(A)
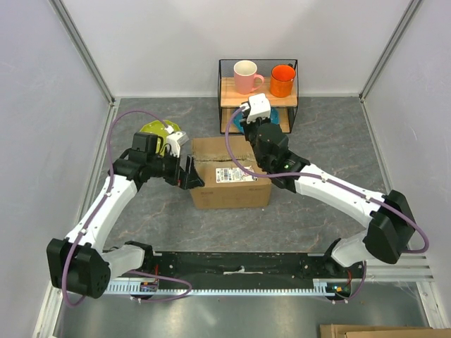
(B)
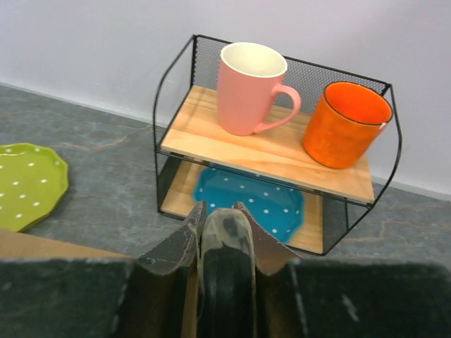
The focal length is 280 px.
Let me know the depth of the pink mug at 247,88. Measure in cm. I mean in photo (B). 32.4
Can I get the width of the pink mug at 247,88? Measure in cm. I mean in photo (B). 9.5
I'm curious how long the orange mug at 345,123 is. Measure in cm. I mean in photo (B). 11.7
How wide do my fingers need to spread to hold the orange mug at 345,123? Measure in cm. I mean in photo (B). 8.0
